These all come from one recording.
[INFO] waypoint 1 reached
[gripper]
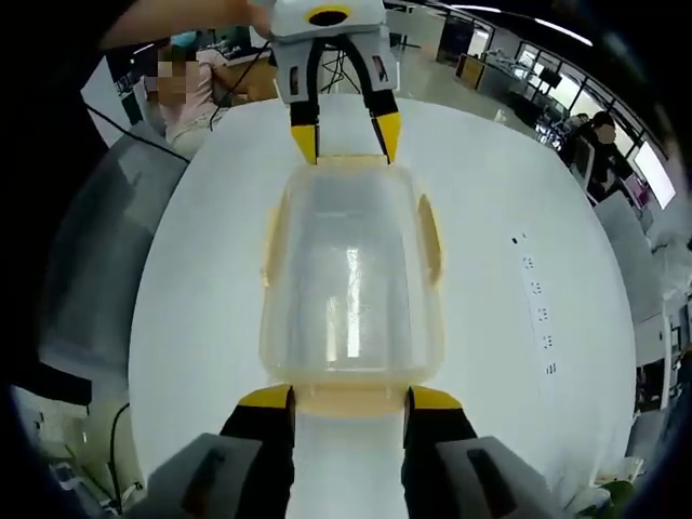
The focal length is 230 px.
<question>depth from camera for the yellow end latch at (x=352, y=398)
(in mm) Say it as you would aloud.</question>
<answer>one hundred six millimetres</answer>
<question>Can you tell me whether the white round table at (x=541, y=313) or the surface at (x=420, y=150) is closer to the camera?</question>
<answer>the white round table at (x=541, y=313)</answer>
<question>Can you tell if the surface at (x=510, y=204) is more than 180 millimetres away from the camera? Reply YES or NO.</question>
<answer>YES</answer>
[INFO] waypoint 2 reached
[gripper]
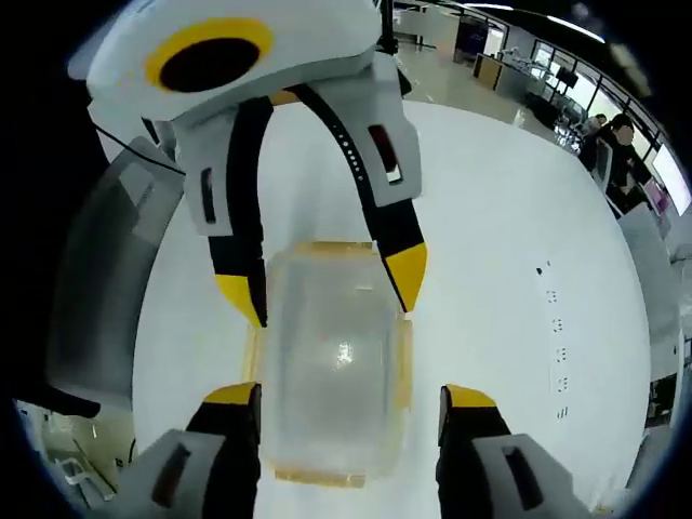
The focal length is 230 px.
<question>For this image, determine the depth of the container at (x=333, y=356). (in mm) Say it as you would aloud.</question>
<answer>two hundred fourteen millimetres</answer>
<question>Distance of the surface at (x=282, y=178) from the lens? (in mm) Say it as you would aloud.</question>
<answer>three hundred nineteen millimetres</answer>
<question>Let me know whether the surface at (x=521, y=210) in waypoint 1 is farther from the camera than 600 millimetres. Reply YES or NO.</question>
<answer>NO</answer>
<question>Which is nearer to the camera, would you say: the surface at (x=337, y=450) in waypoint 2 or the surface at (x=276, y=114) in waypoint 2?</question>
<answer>the surface at (x=337, y=450) in waypoint 2</answer>
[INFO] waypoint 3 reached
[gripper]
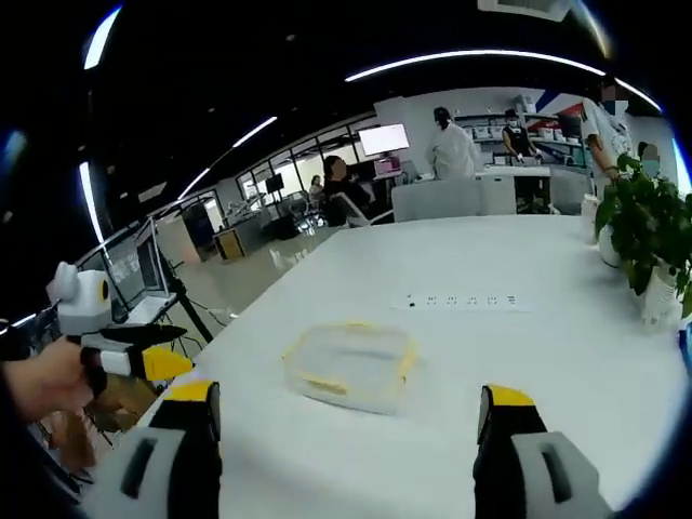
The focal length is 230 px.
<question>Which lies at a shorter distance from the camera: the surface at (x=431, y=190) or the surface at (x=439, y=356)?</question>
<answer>the surface at (x=439, y=356)</answer>
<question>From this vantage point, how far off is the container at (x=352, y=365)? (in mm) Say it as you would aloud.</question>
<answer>three hundred sixty-five millimetres</answer>
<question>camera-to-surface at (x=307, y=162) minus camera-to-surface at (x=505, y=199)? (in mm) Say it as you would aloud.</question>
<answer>three thousand one hundred fifty-five millimetres</answer>
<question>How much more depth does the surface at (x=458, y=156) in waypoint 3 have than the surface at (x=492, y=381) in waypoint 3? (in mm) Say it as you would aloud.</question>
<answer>one thousand four hundred sixty-nine millimetres</answer>
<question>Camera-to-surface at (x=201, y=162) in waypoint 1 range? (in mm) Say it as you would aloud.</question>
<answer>three hundred forty-four millimetres</answer>
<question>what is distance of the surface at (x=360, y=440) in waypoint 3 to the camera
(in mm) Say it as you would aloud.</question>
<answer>two hundred thirty-nine millimetres</answer>
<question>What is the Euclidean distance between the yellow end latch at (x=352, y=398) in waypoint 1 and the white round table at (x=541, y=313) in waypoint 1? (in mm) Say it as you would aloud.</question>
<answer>three hundred twenty-one millimetres</answer>
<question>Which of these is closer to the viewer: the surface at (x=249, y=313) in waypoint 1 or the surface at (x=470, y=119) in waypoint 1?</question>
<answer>the surface at (x=249, y=313) in waypoint 1</answer>
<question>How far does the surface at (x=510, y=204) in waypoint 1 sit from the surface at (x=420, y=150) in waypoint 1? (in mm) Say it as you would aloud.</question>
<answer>two hundred two millimetres</answer>
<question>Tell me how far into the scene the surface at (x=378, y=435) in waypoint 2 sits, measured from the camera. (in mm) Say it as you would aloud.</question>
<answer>one hundred eighty millimetres</answer>
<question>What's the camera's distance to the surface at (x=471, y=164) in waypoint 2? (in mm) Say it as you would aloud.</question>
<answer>three hundred thirty-two millimetres</answer>
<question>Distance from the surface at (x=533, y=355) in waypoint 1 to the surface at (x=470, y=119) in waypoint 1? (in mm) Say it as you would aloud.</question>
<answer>six hundred forty-one millimetres</answer>
